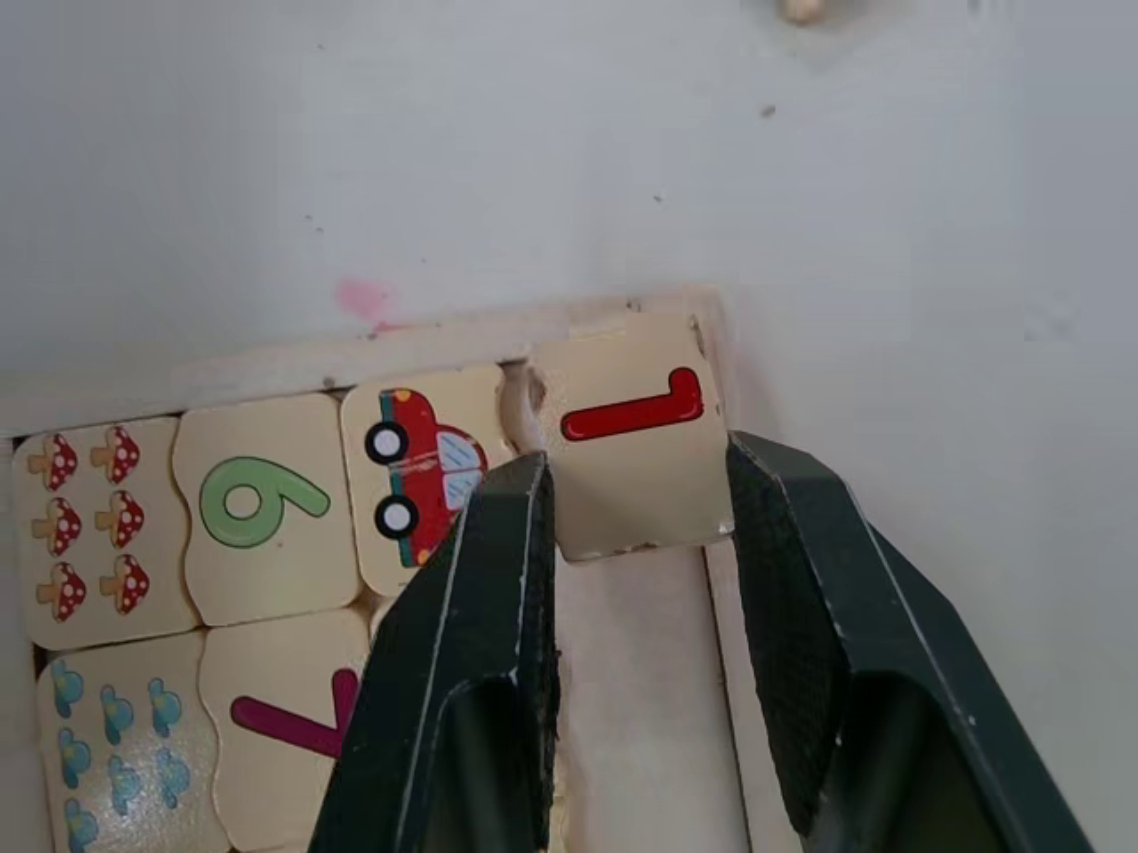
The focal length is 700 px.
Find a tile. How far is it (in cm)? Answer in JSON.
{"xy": [258, 466], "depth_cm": 11.4}
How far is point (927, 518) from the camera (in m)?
0.114
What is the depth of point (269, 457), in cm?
11.4
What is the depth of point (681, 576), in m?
0.112
